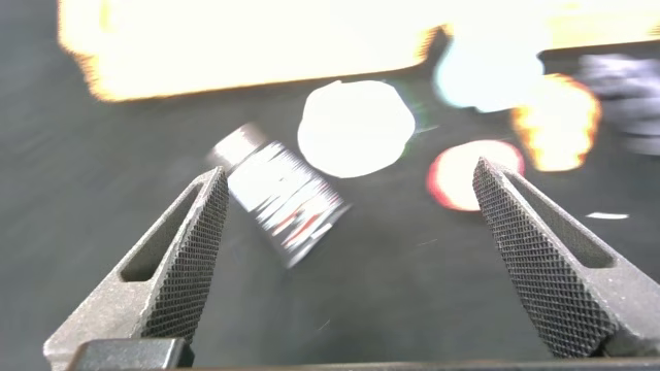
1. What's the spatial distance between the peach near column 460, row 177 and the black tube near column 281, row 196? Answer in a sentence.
The peach and the black tube are 17.7 cm apart.
